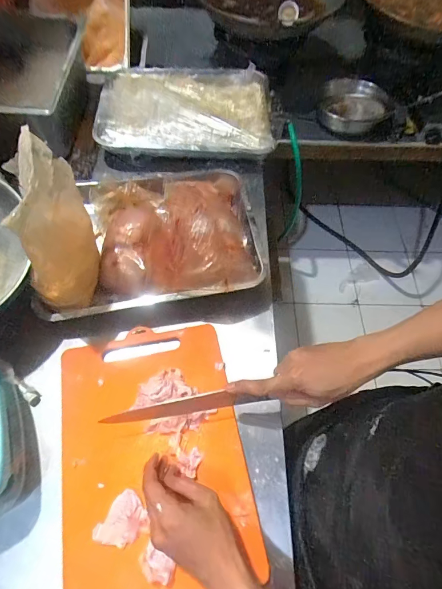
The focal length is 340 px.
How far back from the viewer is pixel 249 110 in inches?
31.49

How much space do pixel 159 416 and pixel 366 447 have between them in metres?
0.263

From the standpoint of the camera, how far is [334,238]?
5.668 feet

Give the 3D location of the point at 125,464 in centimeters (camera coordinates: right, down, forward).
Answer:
(-13.3, 23.6, 47.4)

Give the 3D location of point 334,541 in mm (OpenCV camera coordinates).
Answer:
(122, 266, 367)

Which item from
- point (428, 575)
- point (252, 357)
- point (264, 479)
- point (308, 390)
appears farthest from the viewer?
point (252, 357)

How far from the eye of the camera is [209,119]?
0.748 metres

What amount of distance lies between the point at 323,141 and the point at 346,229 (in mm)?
745

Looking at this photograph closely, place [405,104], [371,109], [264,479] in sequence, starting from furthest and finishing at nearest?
[371,109]
[405,104]
[264,479]

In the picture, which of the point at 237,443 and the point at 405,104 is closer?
the point at 237,443

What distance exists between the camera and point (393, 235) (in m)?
1.743

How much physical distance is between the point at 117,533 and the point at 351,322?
1.324 meters

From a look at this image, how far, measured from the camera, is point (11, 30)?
2.520ft

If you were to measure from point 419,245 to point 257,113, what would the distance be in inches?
50.51

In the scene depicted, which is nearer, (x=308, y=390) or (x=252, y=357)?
(x=308, y=390)

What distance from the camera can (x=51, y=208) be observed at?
443 millimetres

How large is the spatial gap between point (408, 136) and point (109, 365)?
1.207m

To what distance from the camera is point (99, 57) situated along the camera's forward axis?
1.195m

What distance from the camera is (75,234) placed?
20.09 inches

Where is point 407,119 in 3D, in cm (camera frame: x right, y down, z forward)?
(60.2, -56.5, 110.1)

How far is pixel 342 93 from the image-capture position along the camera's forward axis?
126.2 centimetres

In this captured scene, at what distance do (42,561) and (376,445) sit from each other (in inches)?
17.10
